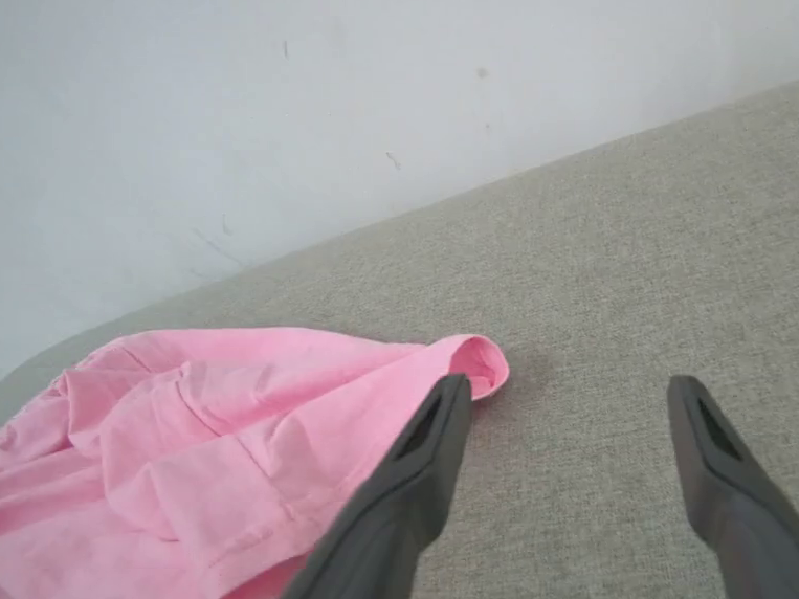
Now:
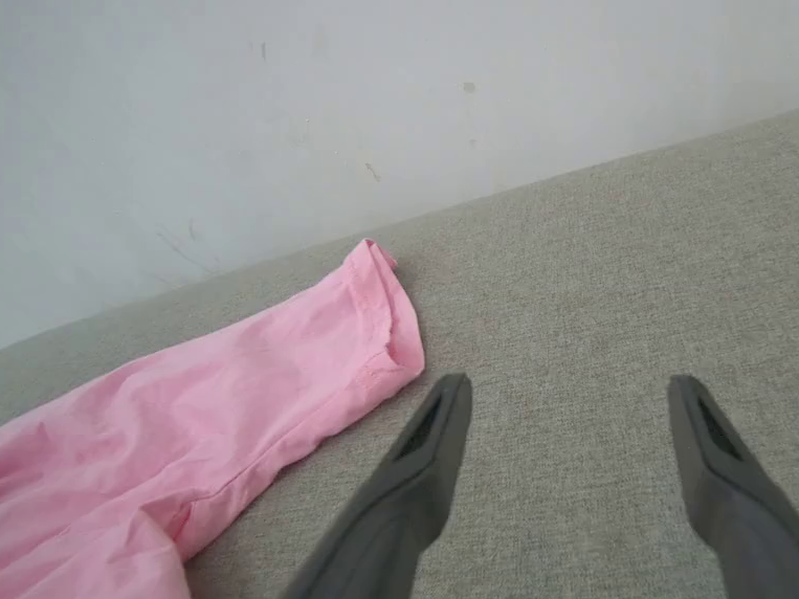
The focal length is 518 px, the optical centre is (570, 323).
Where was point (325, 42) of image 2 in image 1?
[342, 36]
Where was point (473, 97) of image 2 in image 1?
[486, 82]
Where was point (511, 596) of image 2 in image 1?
[546, 531]
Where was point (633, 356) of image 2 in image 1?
[648, 319]
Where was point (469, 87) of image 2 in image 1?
[482, 72]
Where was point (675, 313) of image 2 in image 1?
[687, 278]
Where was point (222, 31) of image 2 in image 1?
[244, 32]
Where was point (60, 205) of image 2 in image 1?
[99, 207]
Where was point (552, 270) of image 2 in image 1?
[570, 244]
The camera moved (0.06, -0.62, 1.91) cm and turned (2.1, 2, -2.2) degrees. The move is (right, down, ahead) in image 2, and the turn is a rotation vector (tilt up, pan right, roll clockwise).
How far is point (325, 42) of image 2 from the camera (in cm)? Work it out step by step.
Same point in image 1: (342, 36)
Lens distortion: small
Corrected for the turn = (342, 36) rotated by (-2.1, -2, 2.2) degrees = (336, 47)
Disparity in x = 336 - 325 = 11 px
Pixels from centre = 336 - 570 = -234 px
Depth = (focal length · move right - pixels from centre · move ahead) / disparity = (518 · 0.06 - (-234) · 1.91) / 11 = (31.08 - (-446.94)) / 11 = 478.02 / 11 = 43.5 cm
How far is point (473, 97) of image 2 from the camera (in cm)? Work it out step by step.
Same point in image 1: (486, 82)
Lens distortion: small
Corrected for the turn = (486, 82) rotated by (-2.1, -2, 2.2) degrees = (478, 100)
Disparity in x = 478 - 473 = 5 px, too small to triangulate
Depth ≈ 46.4 cm
